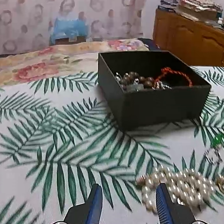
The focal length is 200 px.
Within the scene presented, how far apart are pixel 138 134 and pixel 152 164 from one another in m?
0.048

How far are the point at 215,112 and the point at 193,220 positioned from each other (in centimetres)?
25.7

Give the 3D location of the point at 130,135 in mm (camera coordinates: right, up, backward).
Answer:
(23, -29, -242)

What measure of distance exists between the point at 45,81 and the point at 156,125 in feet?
0.703

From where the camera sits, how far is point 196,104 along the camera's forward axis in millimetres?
257

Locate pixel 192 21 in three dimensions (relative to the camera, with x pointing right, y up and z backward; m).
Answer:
(0.706, 0.859, -1.579)

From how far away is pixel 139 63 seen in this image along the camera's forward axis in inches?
13.02

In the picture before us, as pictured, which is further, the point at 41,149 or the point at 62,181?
the point at 41,149

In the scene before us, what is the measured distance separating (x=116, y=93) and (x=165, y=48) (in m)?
2.056

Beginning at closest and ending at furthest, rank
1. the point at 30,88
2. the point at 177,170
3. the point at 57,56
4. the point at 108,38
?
the point at 177,170, the point at 30,88, the point at 57,56, the point at 108,38

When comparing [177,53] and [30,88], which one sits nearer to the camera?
[30,88]

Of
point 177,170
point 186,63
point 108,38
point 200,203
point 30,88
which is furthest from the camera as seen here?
point 108,38

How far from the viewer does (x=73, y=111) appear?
27.7cm

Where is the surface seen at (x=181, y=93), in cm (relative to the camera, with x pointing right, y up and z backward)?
(8.5, 2.4, -23.5)

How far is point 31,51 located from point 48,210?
2.076 m

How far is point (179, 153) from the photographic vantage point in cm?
22.0

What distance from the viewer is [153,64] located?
339mm

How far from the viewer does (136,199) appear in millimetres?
172

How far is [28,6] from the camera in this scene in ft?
5.417

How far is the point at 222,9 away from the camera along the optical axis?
63.08 inches

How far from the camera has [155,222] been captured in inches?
5.99

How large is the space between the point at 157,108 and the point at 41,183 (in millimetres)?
160

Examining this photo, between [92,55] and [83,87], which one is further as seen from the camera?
[92,55]
